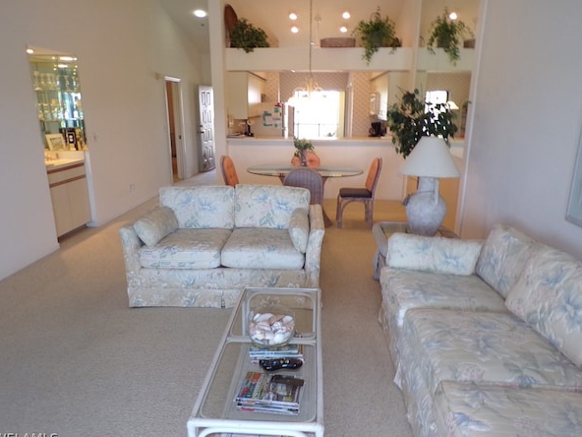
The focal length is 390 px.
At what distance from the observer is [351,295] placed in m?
3.09

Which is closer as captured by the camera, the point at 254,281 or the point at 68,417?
the point at 68,417

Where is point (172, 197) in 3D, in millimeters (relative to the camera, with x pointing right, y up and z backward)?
(-999, 179, -3277)

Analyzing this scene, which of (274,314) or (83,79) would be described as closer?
(274,314)

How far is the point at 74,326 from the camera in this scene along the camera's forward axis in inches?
105

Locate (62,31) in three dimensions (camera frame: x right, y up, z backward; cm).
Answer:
(-243, 198, -412)

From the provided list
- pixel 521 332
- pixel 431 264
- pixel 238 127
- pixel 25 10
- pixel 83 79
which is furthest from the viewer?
pixel 238 127

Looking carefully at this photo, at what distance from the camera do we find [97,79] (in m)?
4.79

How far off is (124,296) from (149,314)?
403 mm

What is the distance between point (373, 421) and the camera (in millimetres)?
1842

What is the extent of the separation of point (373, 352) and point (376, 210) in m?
3.53

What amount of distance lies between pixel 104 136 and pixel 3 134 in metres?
1.68

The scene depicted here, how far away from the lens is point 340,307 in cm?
290

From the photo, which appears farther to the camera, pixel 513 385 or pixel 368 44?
pixel 368 44

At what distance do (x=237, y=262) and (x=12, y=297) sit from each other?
1.84 metres

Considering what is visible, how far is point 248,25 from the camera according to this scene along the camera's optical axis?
5746 millimetres

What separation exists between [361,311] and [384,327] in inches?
13.8

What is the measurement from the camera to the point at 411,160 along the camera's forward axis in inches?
109

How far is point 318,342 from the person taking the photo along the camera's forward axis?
1.79m

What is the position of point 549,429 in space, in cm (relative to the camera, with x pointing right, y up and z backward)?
(82, -67, -122)

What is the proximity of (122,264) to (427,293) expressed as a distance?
2.86 meters

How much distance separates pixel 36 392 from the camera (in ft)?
6.72

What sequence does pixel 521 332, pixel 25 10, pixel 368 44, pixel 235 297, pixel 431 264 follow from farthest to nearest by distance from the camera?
pixel 368 44
pixel 25 10
pixel 235 297
pixel 431 264
pixel 521 332
